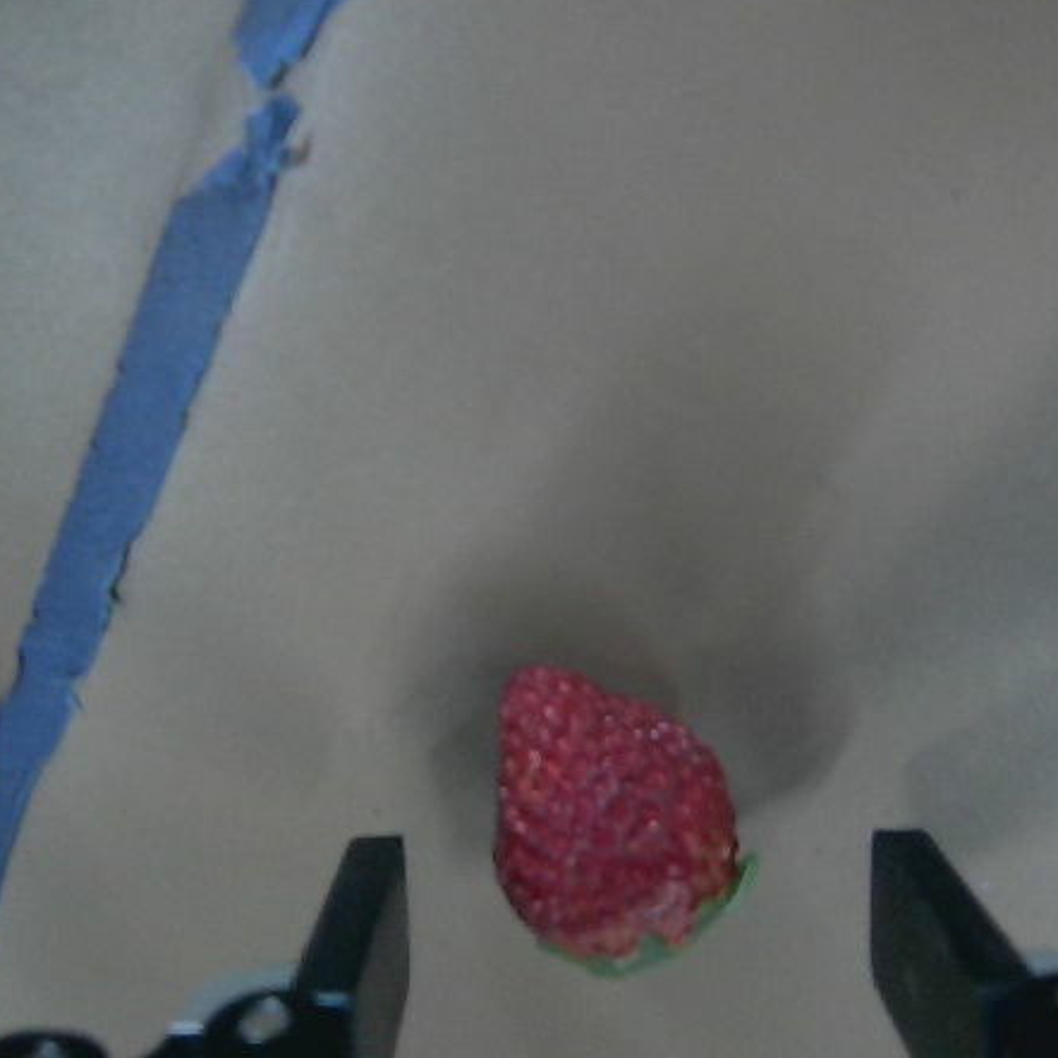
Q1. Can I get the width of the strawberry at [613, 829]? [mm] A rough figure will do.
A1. 28 millimeters

